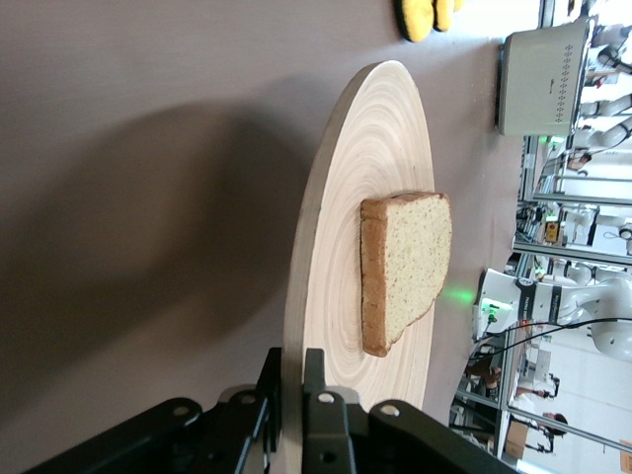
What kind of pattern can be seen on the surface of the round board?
Curved wood-grain rings
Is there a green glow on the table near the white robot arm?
Yes, there is a green glow on the table near the white robot arm.
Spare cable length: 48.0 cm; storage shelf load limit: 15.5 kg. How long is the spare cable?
The spare cable is 48.0 cm long.
How far is the spot at pixel (31, 357) from me, looking through this camera in cm? Digits only.
17.1
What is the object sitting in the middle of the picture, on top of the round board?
A slice of bread
